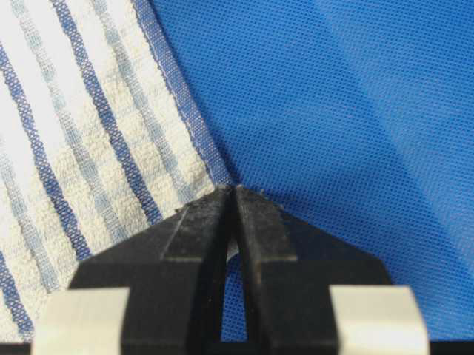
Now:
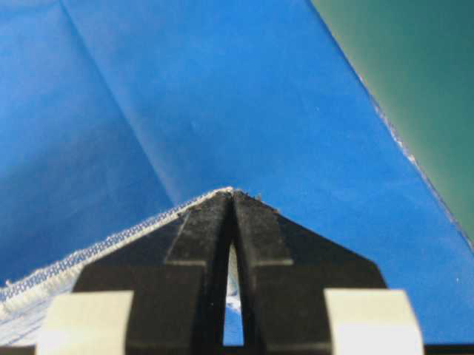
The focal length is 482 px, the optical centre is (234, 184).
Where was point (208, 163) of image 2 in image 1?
out of view
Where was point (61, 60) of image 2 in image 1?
out of view
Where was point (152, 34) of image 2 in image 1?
out of view
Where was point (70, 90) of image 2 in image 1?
out of view
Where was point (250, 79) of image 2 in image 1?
out of view
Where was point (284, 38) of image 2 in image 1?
out of view
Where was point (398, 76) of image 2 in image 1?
out of view
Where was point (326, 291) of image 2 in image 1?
on the gripper
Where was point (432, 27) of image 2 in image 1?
out of view
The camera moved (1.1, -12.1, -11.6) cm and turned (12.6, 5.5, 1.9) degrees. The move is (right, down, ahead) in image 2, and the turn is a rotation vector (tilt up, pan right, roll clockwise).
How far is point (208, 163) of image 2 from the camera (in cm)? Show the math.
Same point in image 1: out of view, so can't triangulate
Estimated depth ≈ 33.2 cm
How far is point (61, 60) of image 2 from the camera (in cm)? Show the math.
Same point in image 1: out of view, so can't triangulate
Estimated depth ≈ 34.5 cm
